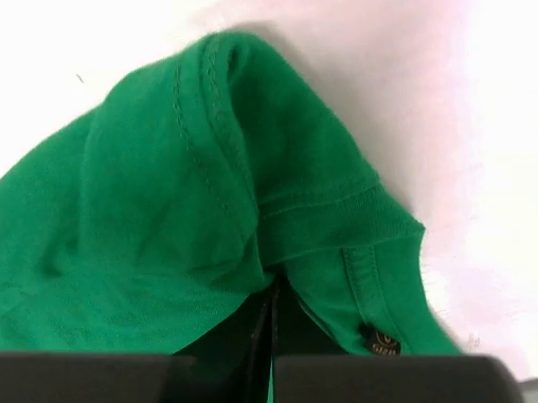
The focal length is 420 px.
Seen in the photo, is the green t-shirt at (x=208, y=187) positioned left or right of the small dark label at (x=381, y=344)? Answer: Left.
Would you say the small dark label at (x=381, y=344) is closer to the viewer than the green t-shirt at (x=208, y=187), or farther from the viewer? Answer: Farther.
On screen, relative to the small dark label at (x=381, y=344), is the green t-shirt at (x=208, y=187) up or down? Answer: Up.
